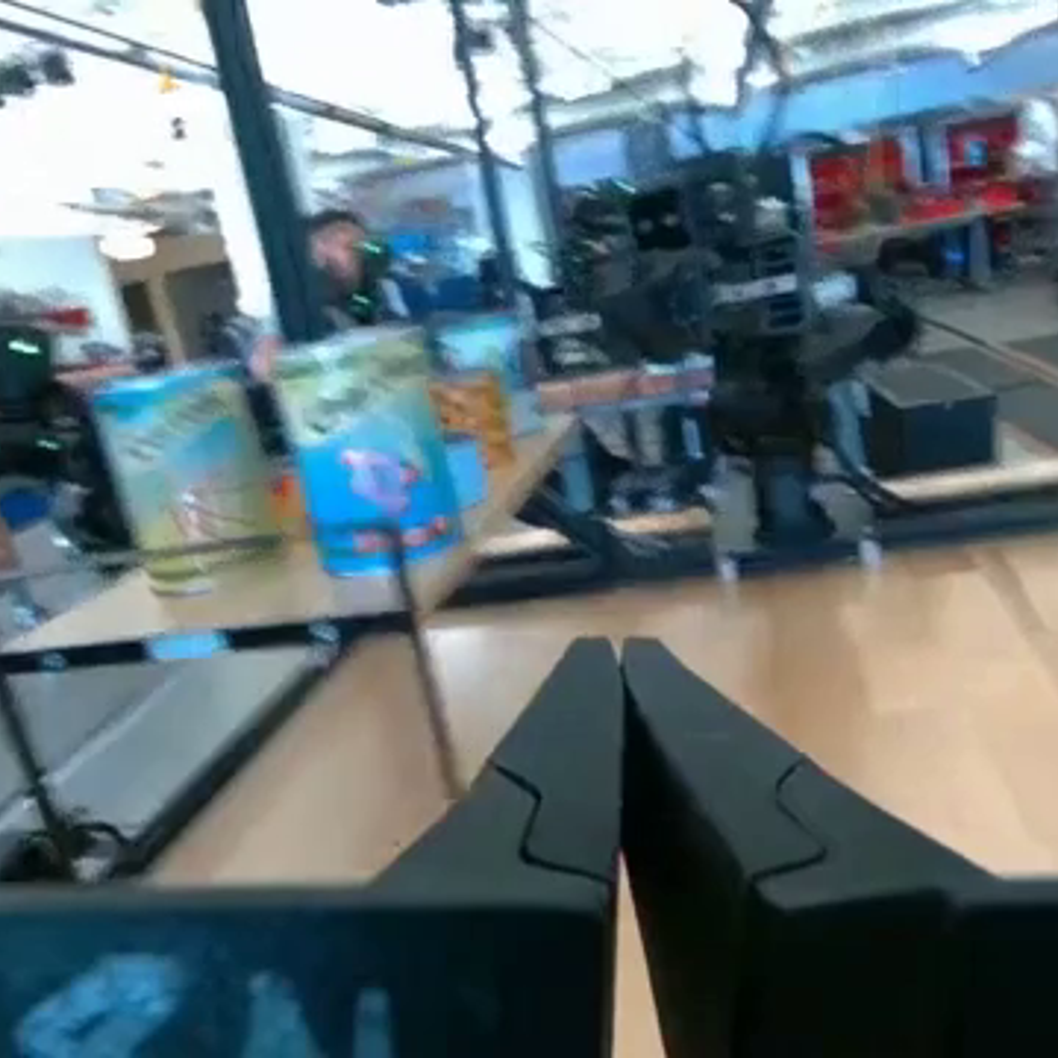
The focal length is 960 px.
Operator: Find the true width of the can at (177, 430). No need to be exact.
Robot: ~6 cm
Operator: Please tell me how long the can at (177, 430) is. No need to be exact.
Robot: ~9 cm
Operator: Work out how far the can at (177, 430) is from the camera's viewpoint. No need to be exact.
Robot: ~43 cm
